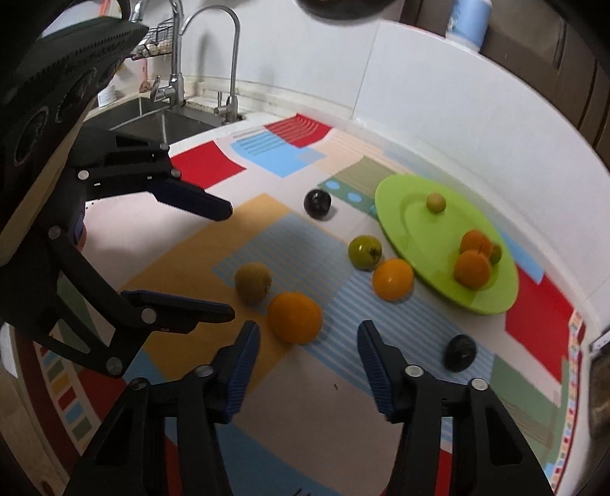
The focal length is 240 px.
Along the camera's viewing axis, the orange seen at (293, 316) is 0.135 m out.
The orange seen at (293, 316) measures 0.034 m across.
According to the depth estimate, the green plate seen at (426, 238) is 0.239 m from the camera.
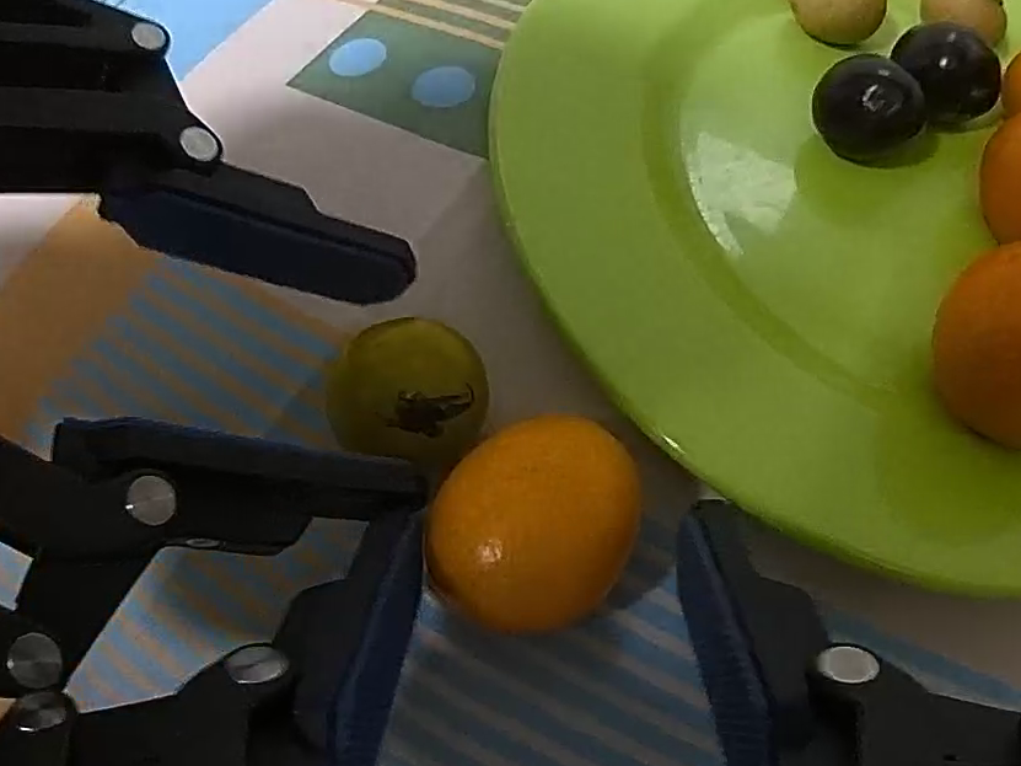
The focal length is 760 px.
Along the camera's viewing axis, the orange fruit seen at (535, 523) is 0.108 m out.
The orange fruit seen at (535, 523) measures 0.030 m across.
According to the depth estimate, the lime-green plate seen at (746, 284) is 0.155 m from the camera.
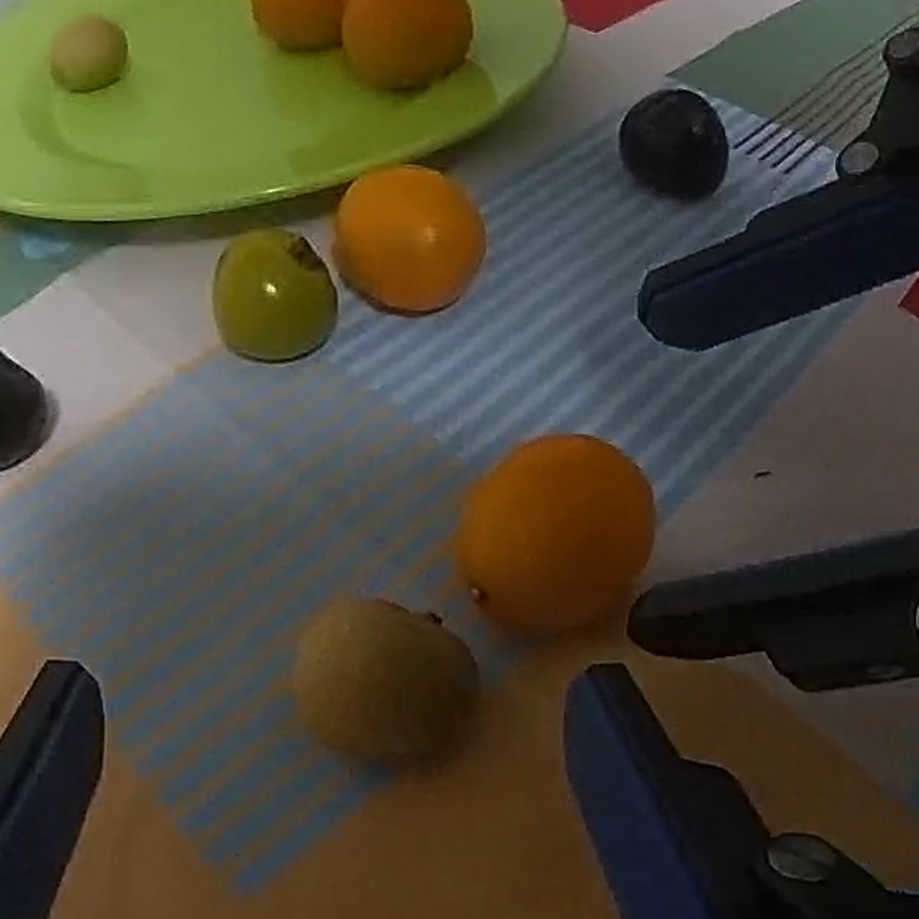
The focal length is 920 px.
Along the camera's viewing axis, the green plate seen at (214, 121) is 0.273 m out.
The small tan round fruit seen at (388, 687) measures 0.028 m across.
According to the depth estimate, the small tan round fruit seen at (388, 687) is 0.129 m from the camera.
